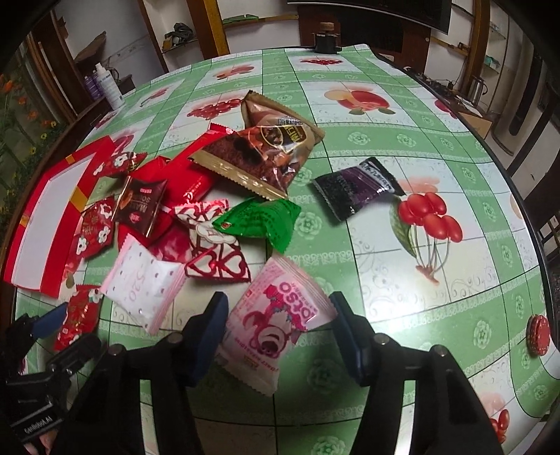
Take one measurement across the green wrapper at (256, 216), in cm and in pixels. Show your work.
Real span ≈ 4.3 cm
Edge pixels: (231, 208), (294, 229)
Span in pixels = √((294 − 231)² + (229 − 208)²) = 66 px
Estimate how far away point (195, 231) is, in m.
0.132
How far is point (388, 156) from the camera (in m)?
0.175
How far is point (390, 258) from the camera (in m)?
0.132
